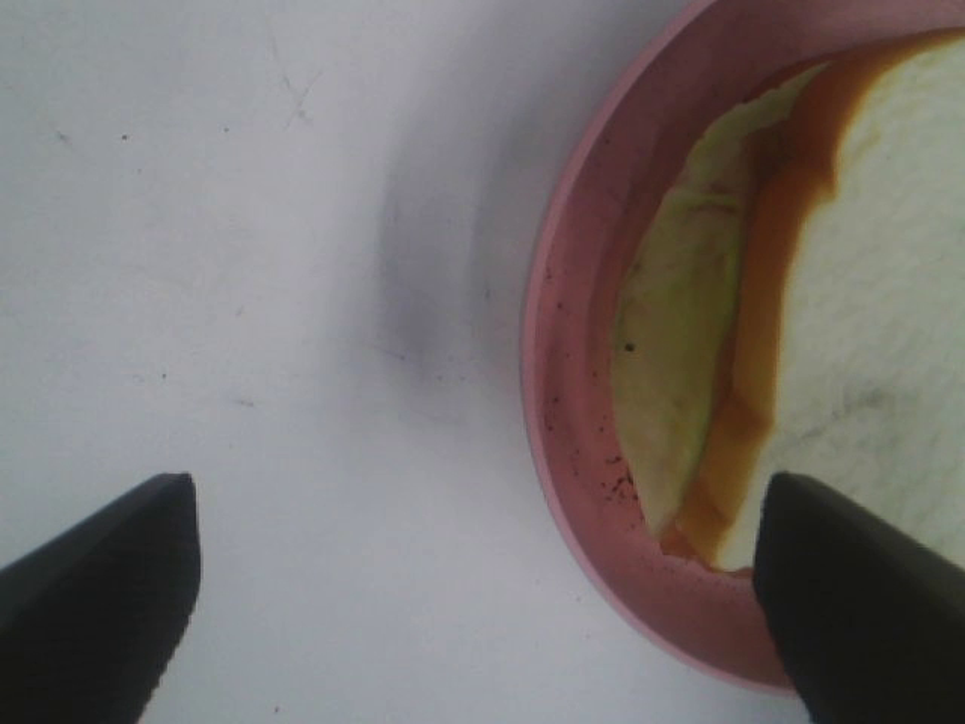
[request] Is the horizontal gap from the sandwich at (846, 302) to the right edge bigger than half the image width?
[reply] No.
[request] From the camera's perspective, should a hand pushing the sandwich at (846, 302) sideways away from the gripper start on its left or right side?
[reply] Left.
